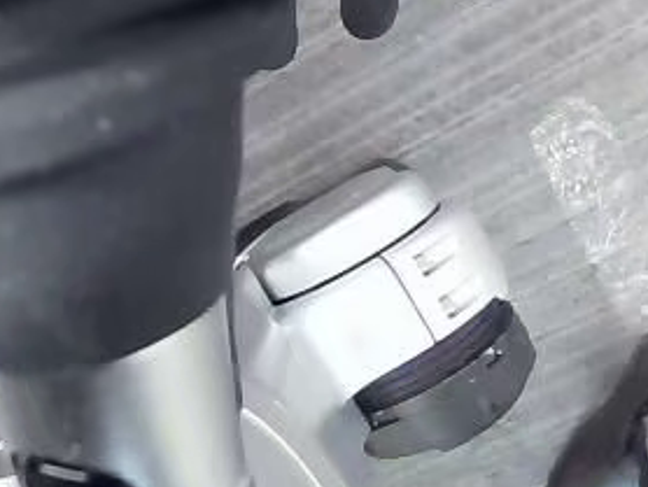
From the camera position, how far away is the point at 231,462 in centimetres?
10.4

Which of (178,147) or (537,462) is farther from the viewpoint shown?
(537,462)

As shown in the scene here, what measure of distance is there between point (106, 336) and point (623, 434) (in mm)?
627

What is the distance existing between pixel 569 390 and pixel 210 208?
63.4cm

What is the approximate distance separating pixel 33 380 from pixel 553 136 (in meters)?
0.600

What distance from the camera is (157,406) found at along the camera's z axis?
0.238 feet

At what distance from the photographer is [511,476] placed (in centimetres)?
65.2

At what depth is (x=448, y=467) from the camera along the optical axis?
2.169 ft

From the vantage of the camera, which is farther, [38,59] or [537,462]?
[537,462]

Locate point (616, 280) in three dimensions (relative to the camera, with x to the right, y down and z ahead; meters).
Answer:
(0.234, 0.029, 0.633)

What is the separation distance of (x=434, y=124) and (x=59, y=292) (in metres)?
0.581

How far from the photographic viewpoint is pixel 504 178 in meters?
0.625

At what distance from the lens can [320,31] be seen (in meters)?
0.611

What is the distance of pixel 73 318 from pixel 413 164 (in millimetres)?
580

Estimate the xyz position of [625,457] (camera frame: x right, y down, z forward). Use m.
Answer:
(0.230, 0.166, 0.613)

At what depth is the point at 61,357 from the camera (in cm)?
6.3

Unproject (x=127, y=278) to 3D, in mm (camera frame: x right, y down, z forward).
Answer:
(-17, 3, 61)

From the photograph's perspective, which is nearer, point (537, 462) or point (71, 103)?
point (71, 103)

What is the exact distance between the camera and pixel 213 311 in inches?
2.85

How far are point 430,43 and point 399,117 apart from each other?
66 mm

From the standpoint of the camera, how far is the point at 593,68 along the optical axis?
0.606 m
